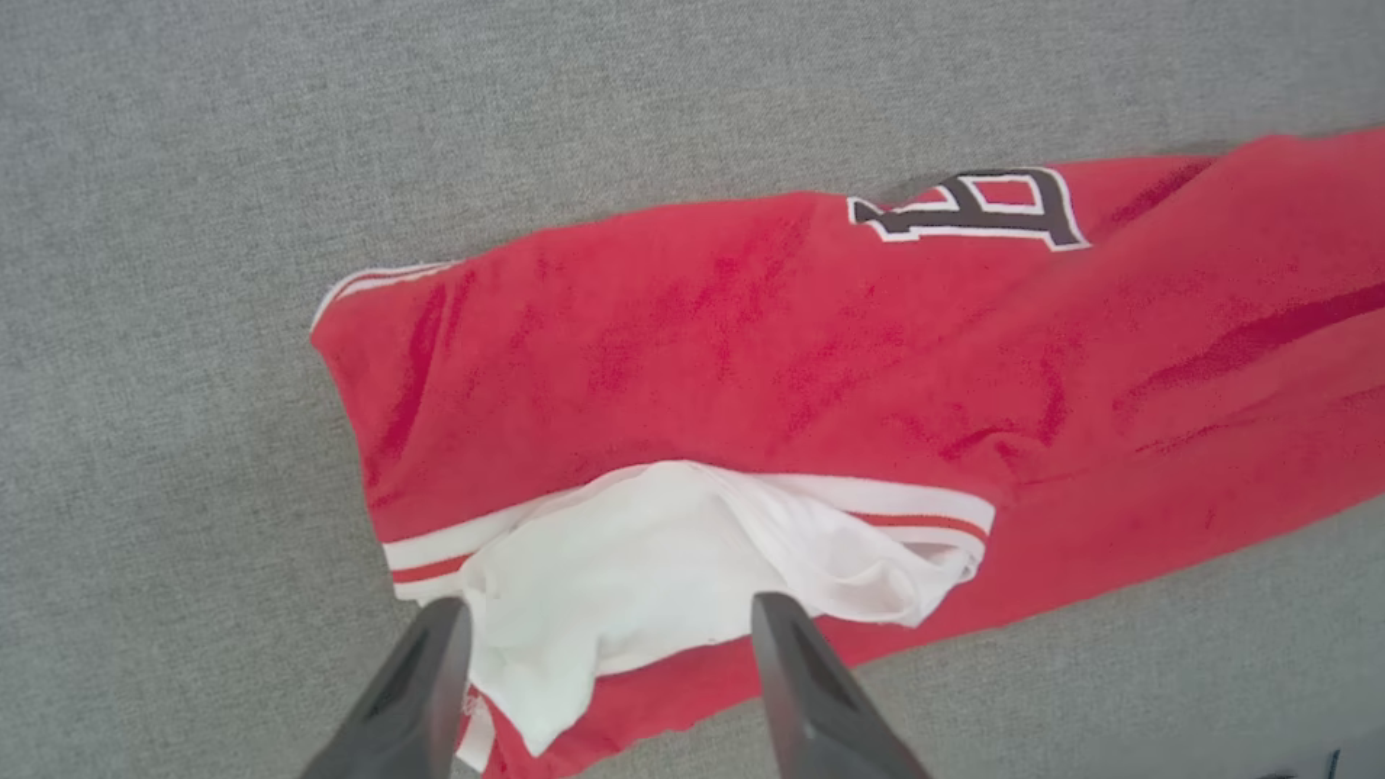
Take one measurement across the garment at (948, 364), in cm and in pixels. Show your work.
Actual span ≈ 12.6 cm
Opposite edges: (928, 192), (980, 627)
Apparent span = √((980 − 928)² + (627 − 192)²) = 438 px
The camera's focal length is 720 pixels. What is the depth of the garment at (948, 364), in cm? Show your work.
Depth = focal length × actual span ÷ apparent span = 720 × 12.6 ÷ 438 = 20.7 cm
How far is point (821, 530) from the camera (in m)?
0.17
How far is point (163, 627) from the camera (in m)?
0.19
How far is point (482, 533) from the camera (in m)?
0.17
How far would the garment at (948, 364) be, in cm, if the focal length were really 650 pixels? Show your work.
Depth = focal length × actual span ÷ apparent span = 650 × 12.6 ÷ 438 = 18.7 cm
